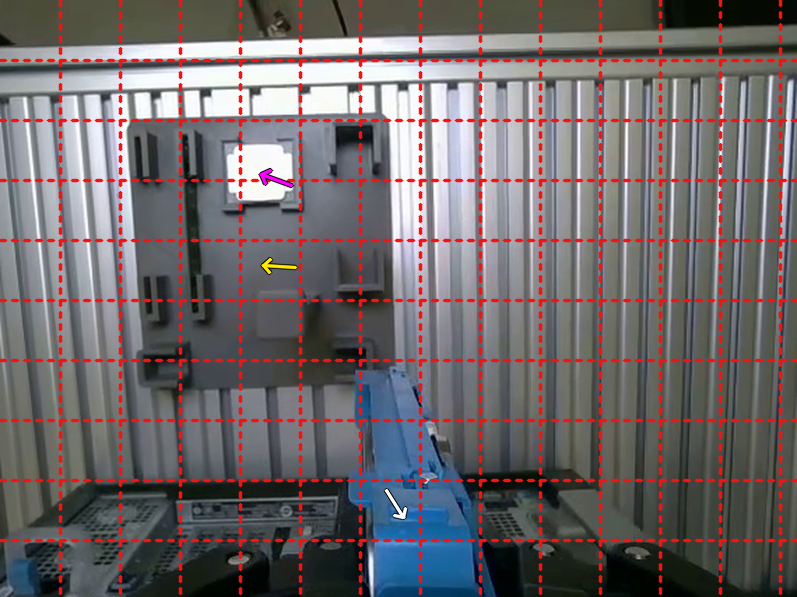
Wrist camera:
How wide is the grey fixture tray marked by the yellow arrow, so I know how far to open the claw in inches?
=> 8.0
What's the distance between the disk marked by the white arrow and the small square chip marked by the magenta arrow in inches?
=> 14.4
